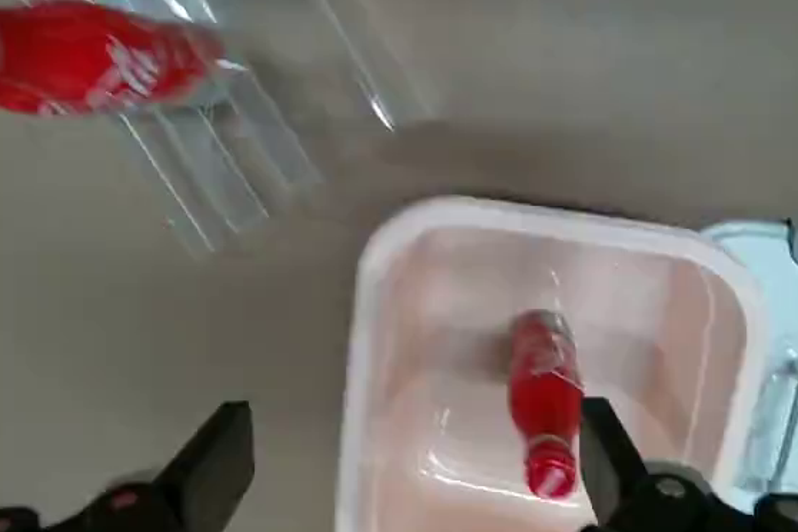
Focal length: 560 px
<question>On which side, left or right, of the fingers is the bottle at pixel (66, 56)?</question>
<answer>Should be left.</answer>
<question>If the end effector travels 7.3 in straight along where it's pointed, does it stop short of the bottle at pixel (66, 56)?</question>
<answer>No</answer>
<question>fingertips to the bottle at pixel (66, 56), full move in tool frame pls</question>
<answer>The gripper should go 6.3 in to the left, 4.4 in up and 3.9 in forward.</answer>
